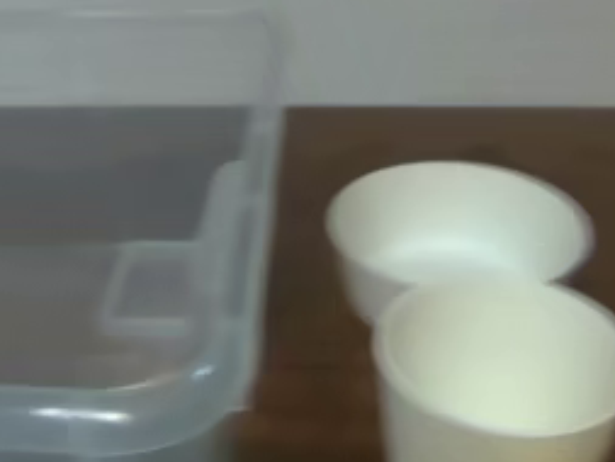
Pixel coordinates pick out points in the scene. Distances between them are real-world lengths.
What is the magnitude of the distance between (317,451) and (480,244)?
0.16 m

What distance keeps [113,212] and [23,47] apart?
99 millimetres

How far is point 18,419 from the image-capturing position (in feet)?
0.50

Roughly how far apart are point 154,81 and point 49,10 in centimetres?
22.6

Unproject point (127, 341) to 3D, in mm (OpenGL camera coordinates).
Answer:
(-86, -53, -371)

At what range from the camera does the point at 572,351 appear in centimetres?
26.9

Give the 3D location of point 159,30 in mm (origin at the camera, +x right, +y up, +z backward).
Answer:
(-72, 97, -378)

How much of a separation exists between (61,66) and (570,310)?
0.868 feet

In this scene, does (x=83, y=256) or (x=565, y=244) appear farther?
(x=83, y=256)

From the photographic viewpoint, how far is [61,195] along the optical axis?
42.4 centimetres

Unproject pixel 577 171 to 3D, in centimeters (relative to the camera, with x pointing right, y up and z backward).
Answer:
(17.4, 3.9, -52.4)

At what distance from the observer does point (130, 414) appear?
0.15 metres

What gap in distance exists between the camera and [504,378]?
11.25 inches

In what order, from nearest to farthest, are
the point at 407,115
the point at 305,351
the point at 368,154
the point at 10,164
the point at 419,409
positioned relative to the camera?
the point at 419,409
the point at 305,351
the point at 10,164
the point at 368,154
the point at 407,115

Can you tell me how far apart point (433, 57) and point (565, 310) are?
357mm

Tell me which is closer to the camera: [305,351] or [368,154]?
[305,351]

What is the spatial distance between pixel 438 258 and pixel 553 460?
220mm

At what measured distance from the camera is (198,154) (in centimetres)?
40.9

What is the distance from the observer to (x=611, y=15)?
571 millimetres

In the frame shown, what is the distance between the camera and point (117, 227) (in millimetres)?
430

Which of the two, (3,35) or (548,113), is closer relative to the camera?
(3,35)

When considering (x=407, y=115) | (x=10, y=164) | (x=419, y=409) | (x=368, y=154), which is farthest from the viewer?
(x=407, y=115)

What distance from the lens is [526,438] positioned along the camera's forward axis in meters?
0.21
